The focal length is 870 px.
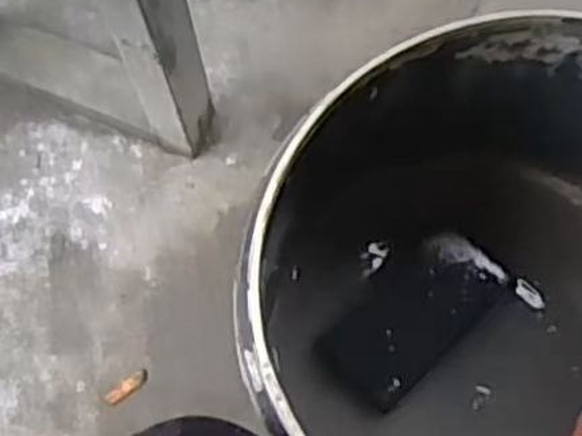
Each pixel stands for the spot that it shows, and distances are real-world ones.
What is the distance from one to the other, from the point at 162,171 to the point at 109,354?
7.03 inches

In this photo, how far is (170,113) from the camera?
2.358 feet

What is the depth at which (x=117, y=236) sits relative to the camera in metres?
0.810

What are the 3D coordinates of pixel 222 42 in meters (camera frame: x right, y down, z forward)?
(-0.069, -0.176, 0.865)

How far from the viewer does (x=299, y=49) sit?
86.5 cm

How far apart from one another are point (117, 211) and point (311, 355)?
0.282 m

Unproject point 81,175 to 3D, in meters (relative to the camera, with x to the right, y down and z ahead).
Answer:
(-0.202, -0.041, 0.825)

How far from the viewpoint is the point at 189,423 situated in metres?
0.412

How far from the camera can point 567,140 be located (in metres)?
0.620

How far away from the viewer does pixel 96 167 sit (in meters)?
0.828

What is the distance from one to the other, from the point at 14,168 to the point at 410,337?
428mm

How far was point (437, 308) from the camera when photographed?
2.056ft

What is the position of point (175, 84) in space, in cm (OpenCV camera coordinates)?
(-9.3, -10.7, 68.9)

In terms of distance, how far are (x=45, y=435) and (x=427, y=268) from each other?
14.68 inches

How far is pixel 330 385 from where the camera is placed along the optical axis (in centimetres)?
61.7

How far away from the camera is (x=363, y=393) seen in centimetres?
61.1
